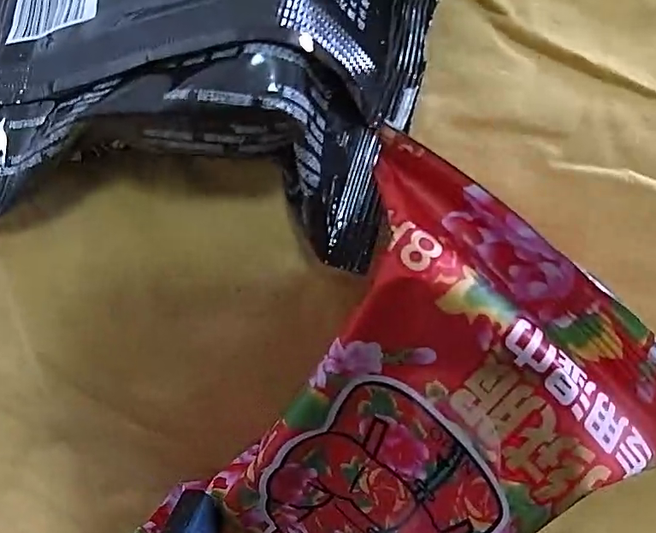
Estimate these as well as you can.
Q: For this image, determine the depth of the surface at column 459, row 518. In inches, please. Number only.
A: 3.2
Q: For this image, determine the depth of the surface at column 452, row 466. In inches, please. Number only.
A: 3.2
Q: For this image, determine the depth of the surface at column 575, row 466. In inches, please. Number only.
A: 3.0
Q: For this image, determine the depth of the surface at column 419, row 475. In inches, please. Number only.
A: 3.3
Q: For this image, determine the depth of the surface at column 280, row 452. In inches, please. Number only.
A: 3.6
